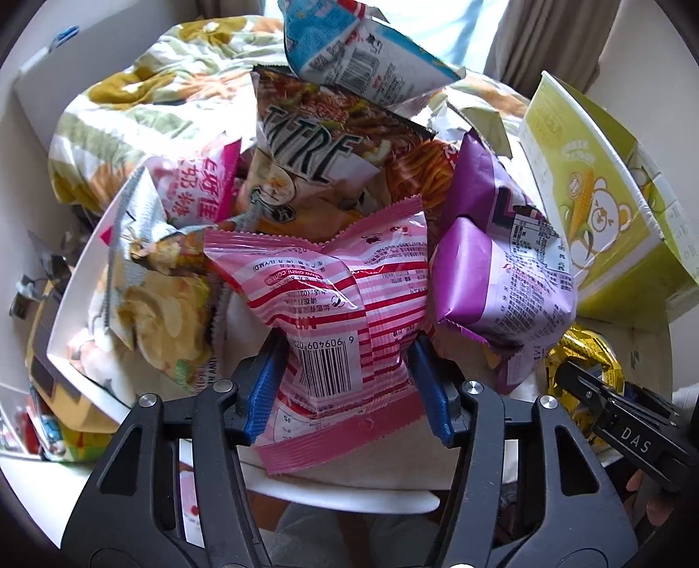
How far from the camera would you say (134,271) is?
3.82 inches

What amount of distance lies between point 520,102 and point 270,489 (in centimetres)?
128.8

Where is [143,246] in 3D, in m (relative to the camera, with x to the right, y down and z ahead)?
(-0.100, -0.011, 0.101)

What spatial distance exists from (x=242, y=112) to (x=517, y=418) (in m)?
0.805

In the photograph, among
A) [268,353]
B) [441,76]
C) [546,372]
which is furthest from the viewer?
[546,372]

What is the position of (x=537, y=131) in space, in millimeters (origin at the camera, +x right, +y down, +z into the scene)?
(263, -194, 278)

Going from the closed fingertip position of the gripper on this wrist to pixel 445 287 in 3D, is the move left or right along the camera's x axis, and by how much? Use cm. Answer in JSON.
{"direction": "right", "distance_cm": 3.7}

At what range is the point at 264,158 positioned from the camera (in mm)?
156

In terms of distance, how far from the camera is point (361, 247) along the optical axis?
11.4cm

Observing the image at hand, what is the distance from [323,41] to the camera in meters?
0.117

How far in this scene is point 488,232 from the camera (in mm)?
125

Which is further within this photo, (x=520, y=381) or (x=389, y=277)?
(x=520, y=381)

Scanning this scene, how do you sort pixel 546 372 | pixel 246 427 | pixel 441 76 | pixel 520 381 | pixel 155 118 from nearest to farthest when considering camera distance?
pixel 246 427
pixel 441 76
pixel 520 381
pixel 546 372
pixel 155 118

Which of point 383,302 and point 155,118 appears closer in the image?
point 383,302

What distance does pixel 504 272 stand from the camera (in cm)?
10.2

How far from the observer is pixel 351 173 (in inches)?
5.10

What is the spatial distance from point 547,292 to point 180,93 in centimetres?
102.1

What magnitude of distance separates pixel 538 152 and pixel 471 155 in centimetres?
25.6

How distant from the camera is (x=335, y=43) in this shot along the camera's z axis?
11.8cm

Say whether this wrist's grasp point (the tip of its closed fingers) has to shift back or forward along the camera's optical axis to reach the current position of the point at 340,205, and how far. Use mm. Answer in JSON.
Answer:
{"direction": "forward", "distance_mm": 23}

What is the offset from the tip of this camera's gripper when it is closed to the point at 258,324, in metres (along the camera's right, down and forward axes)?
(-0.061, 0.002, 0.037)

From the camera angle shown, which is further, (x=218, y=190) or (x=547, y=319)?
(x=218, y=190)

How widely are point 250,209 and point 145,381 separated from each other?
135 millimetres

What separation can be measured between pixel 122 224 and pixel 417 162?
17.6 centimetres

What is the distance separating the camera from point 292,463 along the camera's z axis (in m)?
0.106

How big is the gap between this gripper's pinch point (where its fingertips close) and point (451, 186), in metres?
0.102

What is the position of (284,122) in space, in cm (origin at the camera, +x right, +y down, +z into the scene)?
(-3.8, -8.3, 13.4)
